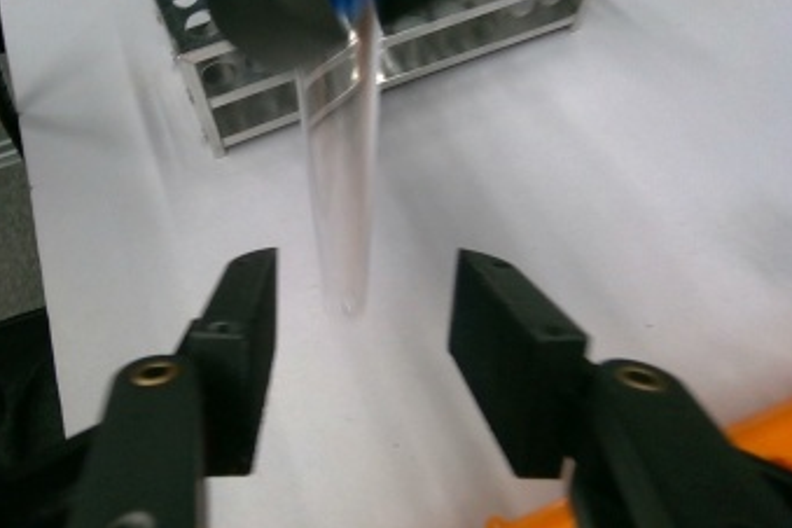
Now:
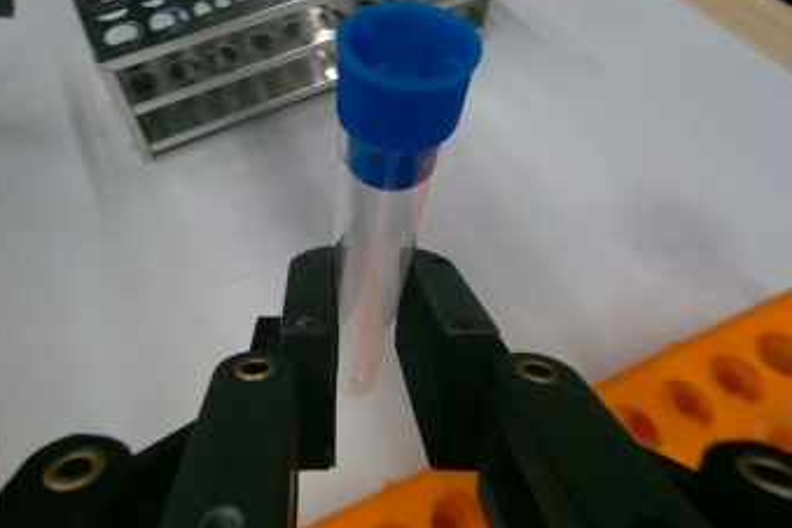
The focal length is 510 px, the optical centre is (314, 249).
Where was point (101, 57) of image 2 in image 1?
[183, 48]
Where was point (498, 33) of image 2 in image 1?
[594, 22]
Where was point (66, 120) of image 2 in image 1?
[133, 110]
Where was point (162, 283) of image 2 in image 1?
hidden
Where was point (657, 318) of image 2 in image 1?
[786, 346]
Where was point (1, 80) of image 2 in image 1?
[66, 67]
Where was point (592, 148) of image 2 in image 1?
[702, 150]
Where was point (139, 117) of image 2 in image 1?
[214, 111]
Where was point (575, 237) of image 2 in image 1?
[686, 250]
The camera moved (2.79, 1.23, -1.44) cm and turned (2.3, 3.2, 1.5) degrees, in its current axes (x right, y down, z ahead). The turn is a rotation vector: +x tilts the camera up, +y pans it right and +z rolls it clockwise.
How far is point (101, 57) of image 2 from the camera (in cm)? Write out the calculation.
In image 1: (183, 48)
Lens distortion: small
Without the rotation = (183, 48) rotated by (-2.3, -3.2, -1.5) degrees = (149, 72)
Shift in x = 149 - 101 = 48 px
Pixels from centre = 149 - 314 = -165 px
Depth = (focal length * move right - pixels from centre * move ahead) / shift = (510 * 2.79 - (-165) * (-1.44)) / 48 = (1422.9 - 237.6) / 48 = 1185.3 / 48 = 24.7 cm
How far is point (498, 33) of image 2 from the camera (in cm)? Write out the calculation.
In image 1: (594, 22)
Lens distortion: small
Without the rotation = (594, 22) rotated by (-2.3, -3.2, -1.5) degrees = (548, 45)
Shift in x = 548 - 498 = 50 px
Pixels from centre = 548 - 314 = 234 px
Depth = (focal length * move right - pixels from centre * move ahead) / shift = (510 * 2.79 - 234 * (-1.44)) / 50 = (1422.9 - (-336.96)) / 50 = 1759.86 / 50 = 35.2 cm
